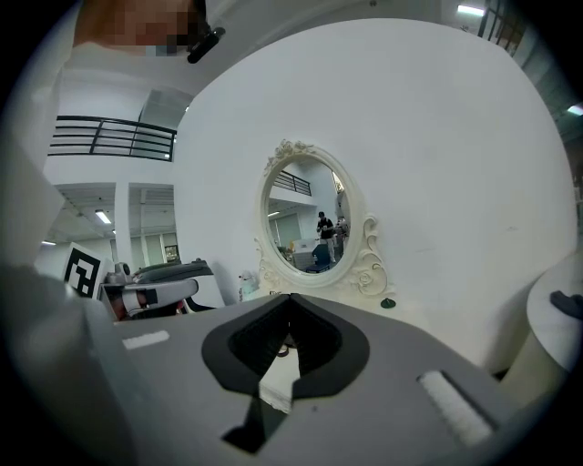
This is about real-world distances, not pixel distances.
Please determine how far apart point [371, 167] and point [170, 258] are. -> approx. 6222 mm
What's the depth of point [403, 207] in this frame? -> approx. 419 mm
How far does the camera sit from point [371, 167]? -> approx. 458 mm
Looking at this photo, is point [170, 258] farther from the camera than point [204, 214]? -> yes
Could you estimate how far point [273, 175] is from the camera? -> approx. 703 mm
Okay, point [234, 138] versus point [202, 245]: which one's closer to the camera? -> point [234, 138]
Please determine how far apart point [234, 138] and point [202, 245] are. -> approx. 1048 mm
